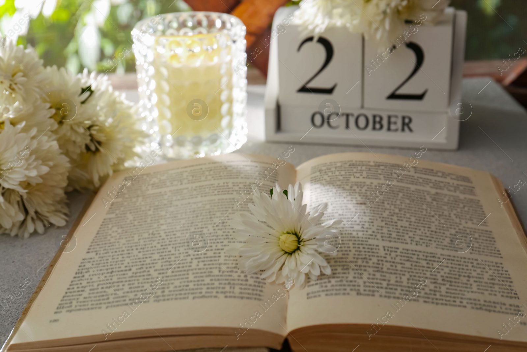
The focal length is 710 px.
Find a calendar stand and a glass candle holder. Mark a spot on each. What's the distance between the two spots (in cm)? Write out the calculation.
Calendar stand: at (369, 117), depth: about 50.4 cm
Glass candle holder: at (193, 82), depth: about 46.8 cm
Offset in the image plane: about 12.3 cm
Depth offset = 50.4 - 46.8 = 3.6 cm
Straight-line distance = sqrt(offset in the image plane^2 + depth offset^2) = sqrt(12.3^2 + 3.6^2) = 12.8 cm
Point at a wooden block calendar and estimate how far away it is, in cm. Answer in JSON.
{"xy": [366, 85], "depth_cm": 49.4}
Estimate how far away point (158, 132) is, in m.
0.488
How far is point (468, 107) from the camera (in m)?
0.563
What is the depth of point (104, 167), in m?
0.447
